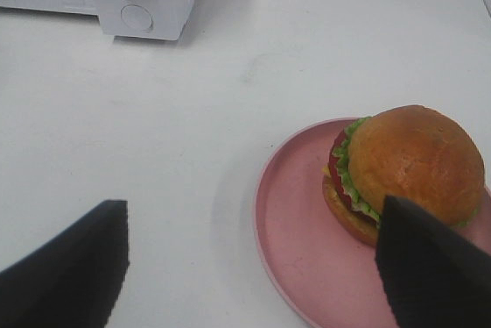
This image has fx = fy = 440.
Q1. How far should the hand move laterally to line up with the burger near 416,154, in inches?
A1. 4.6 inches right

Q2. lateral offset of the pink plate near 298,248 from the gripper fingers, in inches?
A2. 1.6 inches right

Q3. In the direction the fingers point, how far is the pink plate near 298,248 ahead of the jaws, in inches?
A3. Approximately 7.9 inches

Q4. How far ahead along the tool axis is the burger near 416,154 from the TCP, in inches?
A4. Approximately 6.8 inches

